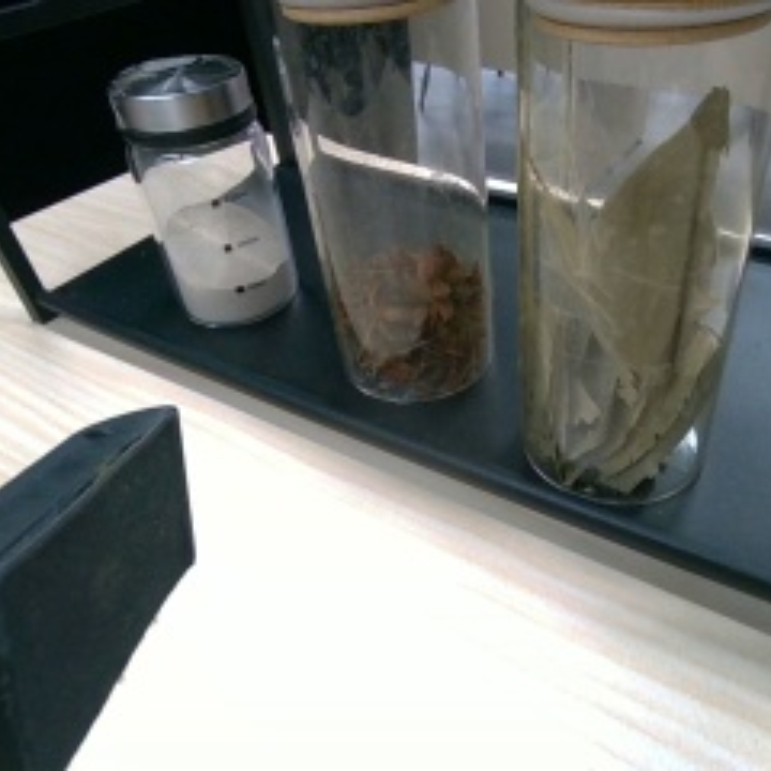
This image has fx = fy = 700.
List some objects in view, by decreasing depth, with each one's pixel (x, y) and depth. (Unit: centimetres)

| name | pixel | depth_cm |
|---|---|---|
| glass salt shaker | [200, 159] | 28.1 |
| glass jar with leaves | [383, 94] | 20.6 |

